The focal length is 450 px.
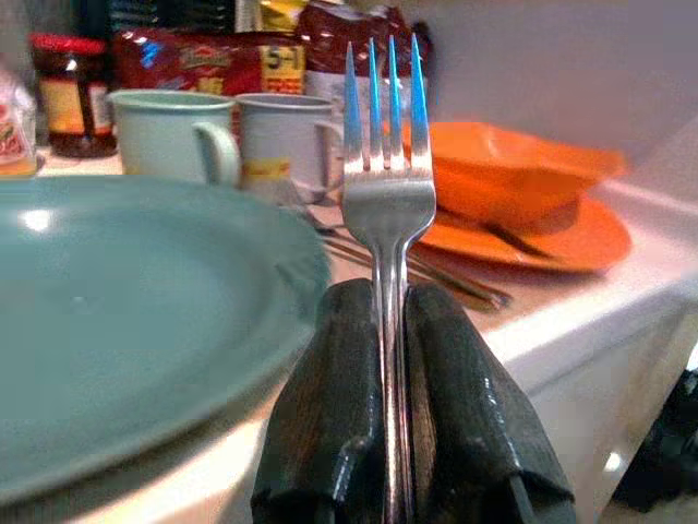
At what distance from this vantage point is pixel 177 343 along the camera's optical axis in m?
0.164

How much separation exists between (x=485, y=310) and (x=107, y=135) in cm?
38.1

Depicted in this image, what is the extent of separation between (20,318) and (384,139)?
0.503ft

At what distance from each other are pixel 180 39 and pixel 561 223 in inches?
13.82

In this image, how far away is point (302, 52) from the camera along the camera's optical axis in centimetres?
45.6

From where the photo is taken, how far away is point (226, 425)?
0.450 feet

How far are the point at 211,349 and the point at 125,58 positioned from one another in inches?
12.81

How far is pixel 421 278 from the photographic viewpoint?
24.4cm

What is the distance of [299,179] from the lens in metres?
0.339

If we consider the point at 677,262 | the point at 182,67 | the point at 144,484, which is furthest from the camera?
the point at 182,67

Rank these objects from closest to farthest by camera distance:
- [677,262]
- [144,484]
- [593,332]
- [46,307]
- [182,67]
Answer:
[144,484], [46,307], [593,332], [677,262], [182,67]

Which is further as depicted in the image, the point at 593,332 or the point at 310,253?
the point at 593,332

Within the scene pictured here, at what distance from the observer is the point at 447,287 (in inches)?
9.46

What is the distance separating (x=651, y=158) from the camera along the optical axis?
0.377 meters

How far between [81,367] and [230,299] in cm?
5.9

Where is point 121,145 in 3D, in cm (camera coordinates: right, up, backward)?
(-14.7, 7.3, -28.2)

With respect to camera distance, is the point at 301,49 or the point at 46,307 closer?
the point at 46,307

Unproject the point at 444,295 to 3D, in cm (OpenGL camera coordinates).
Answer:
(1.9, -0.7, -9.3)

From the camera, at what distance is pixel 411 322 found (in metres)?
0.084

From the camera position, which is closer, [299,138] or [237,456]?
[237,456]

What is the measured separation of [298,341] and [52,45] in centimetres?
40.0

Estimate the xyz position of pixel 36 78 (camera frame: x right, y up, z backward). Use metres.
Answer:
(-0.280, 0.162, -0.392)

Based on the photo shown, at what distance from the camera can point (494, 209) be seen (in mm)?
323
